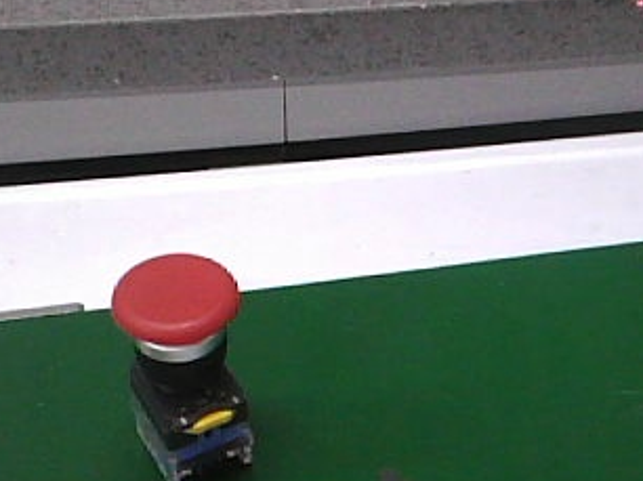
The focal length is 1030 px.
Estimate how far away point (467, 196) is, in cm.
58.3
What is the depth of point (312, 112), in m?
0.588
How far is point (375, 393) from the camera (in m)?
0.383
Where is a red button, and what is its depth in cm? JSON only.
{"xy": [175, 297], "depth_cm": 30.4}
